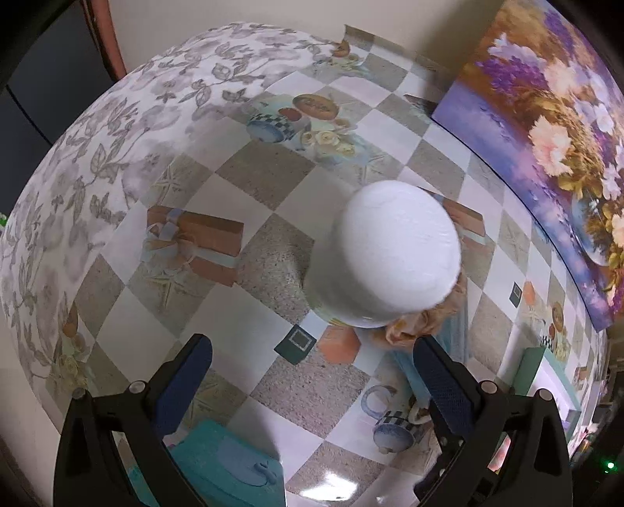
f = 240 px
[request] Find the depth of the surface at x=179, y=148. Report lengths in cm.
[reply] Roughly 19.0 cm
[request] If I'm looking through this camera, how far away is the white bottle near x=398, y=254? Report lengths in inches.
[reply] Roughly 3.0 in
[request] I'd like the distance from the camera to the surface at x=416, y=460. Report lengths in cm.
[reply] Roughly 14.6 cm
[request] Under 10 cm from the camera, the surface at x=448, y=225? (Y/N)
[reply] Y
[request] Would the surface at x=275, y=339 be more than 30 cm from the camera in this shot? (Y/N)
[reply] N
